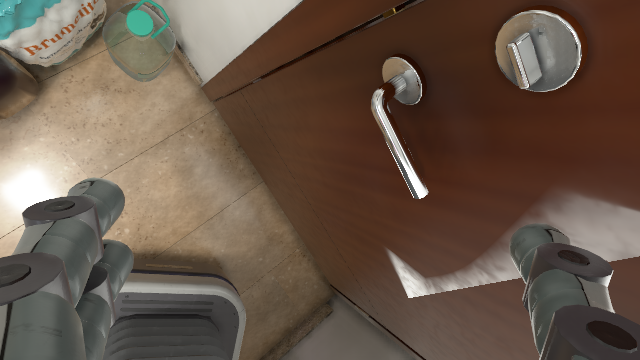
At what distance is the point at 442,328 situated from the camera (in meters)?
0.754

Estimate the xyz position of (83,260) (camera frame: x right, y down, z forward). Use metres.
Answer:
(-0.054, 0.018, 0.083)

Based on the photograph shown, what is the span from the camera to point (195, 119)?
4.060ft

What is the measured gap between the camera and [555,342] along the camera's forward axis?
0.074 meters

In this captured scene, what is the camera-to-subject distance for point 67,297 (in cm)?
7.1

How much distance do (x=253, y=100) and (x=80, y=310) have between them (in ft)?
2.629

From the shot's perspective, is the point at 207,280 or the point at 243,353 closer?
the point at 207,280

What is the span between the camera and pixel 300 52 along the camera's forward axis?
20.64 inches

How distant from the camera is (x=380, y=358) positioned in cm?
117.0

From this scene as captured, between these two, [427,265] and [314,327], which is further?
[314,327]

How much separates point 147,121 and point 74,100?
203 mm

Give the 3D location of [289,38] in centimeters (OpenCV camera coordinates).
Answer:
(-4.4, -20.5, 52.5)

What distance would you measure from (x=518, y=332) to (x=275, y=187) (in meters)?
0.879

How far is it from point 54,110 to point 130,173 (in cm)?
27.0

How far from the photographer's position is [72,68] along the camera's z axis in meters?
1.073

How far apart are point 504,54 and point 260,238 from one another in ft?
3.995

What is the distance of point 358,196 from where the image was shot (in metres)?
0.689

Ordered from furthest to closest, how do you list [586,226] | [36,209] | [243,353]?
[243,353] → [586,226] → [36,209]

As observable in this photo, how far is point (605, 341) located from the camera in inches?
2.77

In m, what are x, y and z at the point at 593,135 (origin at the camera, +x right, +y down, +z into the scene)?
(0.196, -0.032, 0.259)

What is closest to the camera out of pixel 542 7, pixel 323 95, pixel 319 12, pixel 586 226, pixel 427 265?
pixel 542 7

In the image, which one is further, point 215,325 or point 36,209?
point 215,325

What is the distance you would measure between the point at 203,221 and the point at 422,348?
0.817m
